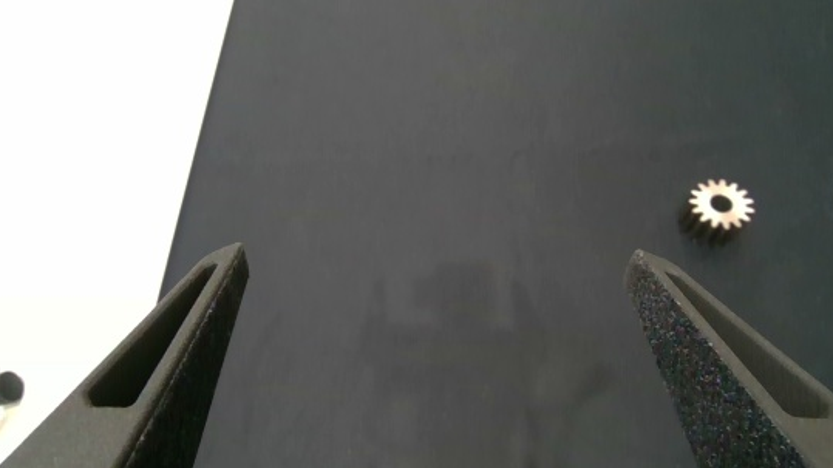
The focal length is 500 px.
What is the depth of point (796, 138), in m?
0.407
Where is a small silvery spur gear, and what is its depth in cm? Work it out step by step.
Pixel: (716, 210)
Opposite edges: (704, 240), (730, 184)
Size in pixels = sqrt((730 - 704)^2 + (240 - 184)^2) = 62 px
Actual size: about 4.5 cm
Distance = focal length * actual size / size in pixels = 500 * 4.5 / 62 = 36.3 cm
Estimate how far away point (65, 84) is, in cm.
55.8
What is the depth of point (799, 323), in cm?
34.4
